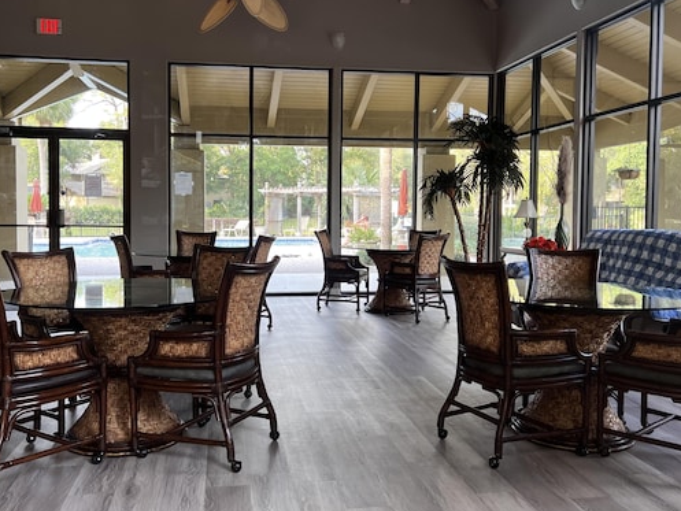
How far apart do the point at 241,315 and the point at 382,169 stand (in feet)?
20.9

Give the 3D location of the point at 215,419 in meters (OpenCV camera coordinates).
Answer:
(-0.74, 0.97, 3.66)

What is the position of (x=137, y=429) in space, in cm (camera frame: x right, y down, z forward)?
(-101, 87, 308)

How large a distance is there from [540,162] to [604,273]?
2683mm

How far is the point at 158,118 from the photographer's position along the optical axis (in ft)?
26.9

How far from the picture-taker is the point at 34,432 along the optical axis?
9.48 feet

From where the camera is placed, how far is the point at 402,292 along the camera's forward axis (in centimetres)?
758

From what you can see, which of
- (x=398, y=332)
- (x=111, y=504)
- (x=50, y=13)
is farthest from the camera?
(x=50, y=13)

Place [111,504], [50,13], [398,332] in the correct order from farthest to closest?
[50,13]
[398,332]
[111,504]

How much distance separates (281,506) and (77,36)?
7.39 meters

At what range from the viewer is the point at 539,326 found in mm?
3611

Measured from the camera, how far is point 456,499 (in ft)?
8.82

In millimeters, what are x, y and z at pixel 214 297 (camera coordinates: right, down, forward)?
(-659, 221, 3209)

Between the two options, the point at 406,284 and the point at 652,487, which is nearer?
the point at 652,487

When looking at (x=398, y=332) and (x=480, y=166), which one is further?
(x=480, y=166)

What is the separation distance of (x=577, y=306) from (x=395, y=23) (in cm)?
666

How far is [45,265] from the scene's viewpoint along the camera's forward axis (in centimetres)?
388

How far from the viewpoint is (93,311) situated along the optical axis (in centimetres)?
281

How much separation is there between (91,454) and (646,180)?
5.50 meters

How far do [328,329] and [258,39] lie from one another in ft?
14.3

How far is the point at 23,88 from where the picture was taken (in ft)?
26.2

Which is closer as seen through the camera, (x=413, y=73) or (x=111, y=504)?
(x=111, y=504)

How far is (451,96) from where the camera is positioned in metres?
9.17
